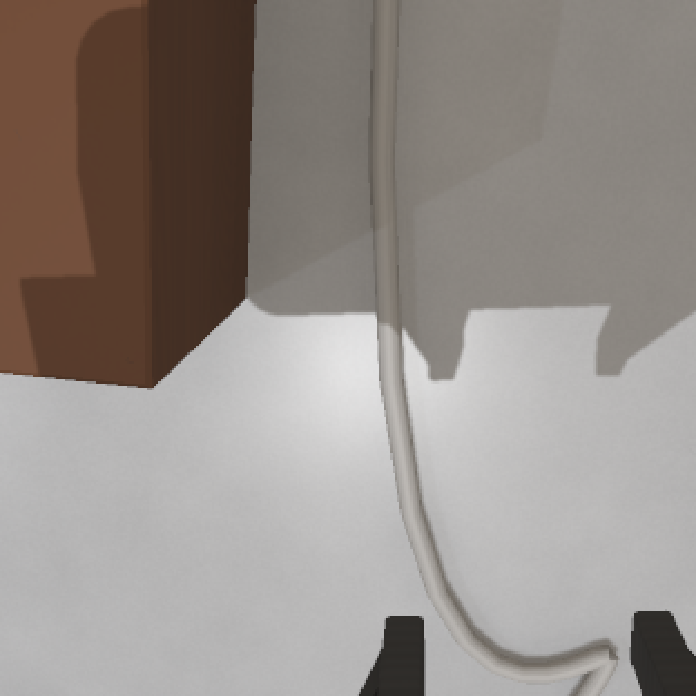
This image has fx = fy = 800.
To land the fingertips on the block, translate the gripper 56 millimetres to the left, 55 millimetres up and 8 millimetres forward.
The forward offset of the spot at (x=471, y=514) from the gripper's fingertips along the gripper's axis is 64 millimetres.
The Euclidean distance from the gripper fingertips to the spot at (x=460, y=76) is 95 millimetres.
